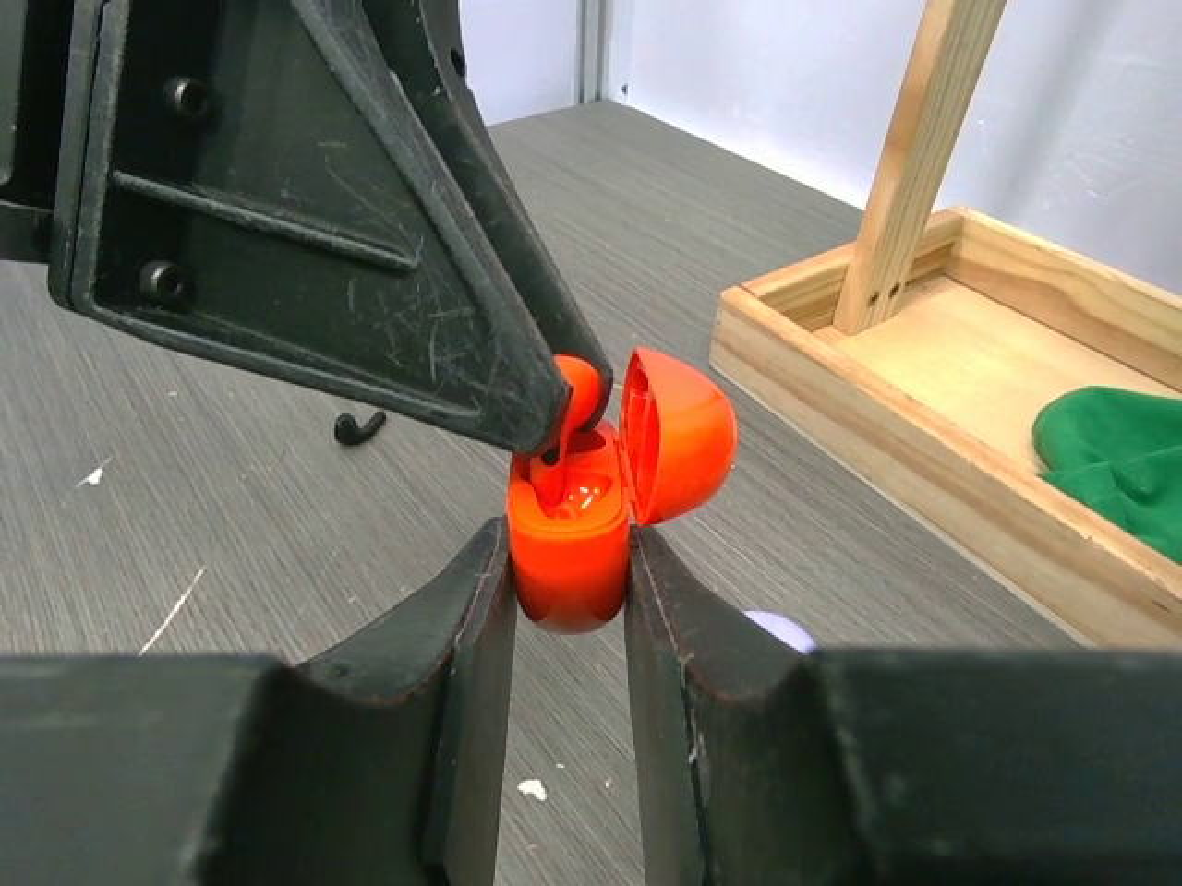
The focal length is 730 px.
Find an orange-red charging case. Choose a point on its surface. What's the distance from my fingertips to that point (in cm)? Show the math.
Where the fingertips would meet: at (570, 538), depth: about 14.9 cm
Orange-red charging case: at (651, 471), depth: about 11.2 cm
Forward = object depth - fingertip depth = 11.2 - 14.9 = -3.7 cm
Right of the fingertips: about 1.3 cm
Down from the fingertips: about -1.5 cm
Total distance = sqrt(forward^2 + right^2 + down^2) = sqrt((-3.7)^2 + 1.3^2 + (-1.5)^2) = 4.2 cm
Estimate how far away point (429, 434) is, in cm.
39.9
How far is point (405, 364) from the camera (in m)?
0.116
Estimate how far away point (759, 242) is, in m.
0.575
